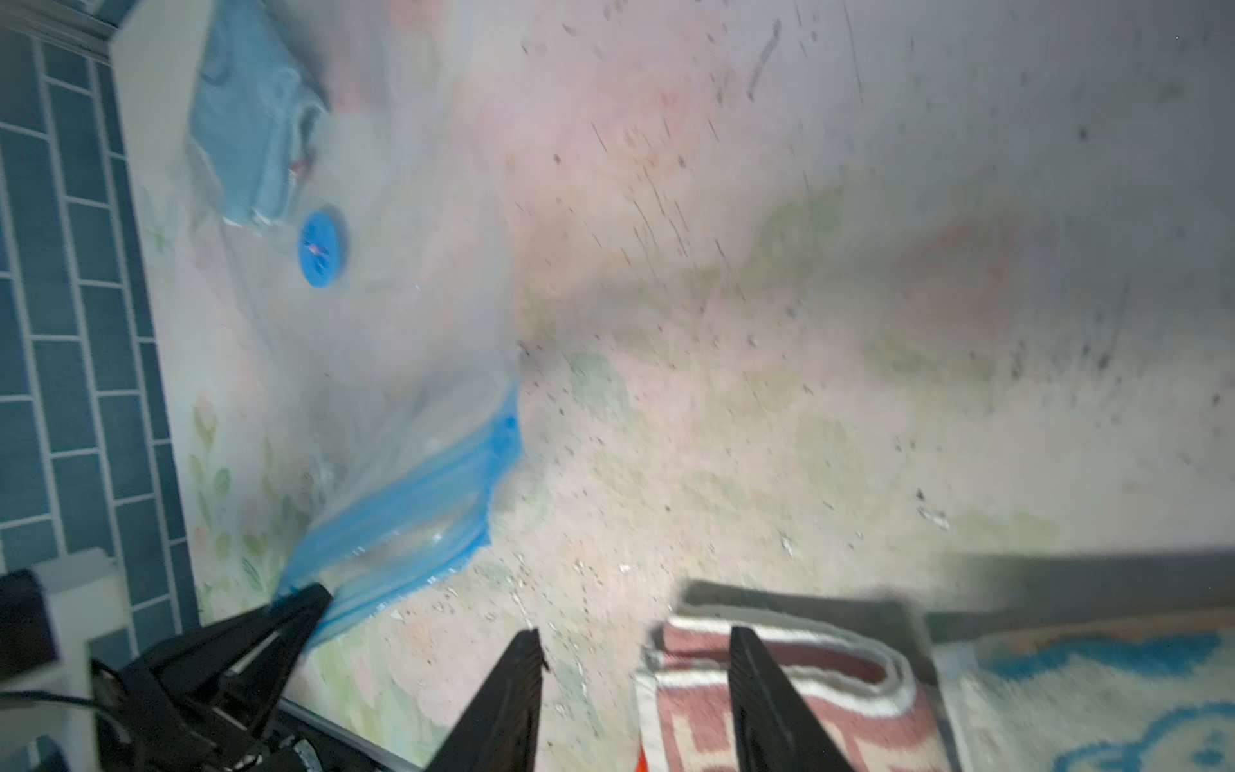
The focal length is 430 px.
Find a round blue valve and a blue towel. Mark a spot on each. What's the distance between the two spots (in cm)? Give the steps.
Round blue valve: pixel (319, 234), depth ≈ 35.9 cm
Blue towel: pixel (259, 110), depth ≈ 34.5 cm
Gap across the image ≈ 9.5 cm
Depth gap = 35.9 - 34.5 = 1.4 cm
Total distance = sqrt(gap across the image^2 + depth gap^2) = sqrt(9.5^2 + 1.4^2) = 9.6 cm
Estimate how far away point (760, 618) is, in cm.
20.0
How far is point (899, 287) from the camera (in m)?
0.174
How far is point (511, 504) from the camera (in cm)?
28.2
